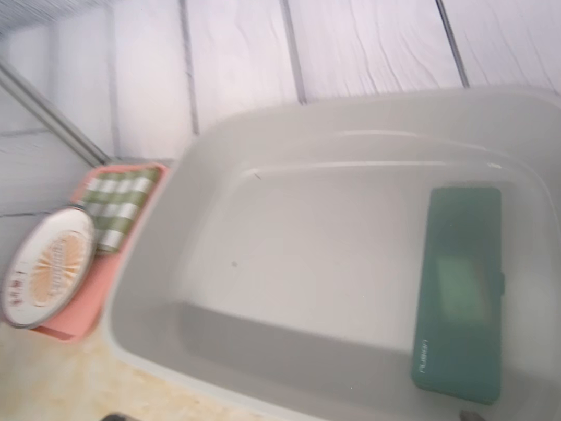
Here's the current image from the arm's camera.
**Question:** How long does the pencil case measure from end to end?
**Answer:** I'd say 19.2 centimeters.

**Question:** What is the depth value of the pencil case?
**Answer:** Somewhere near 31.4 centimeters.

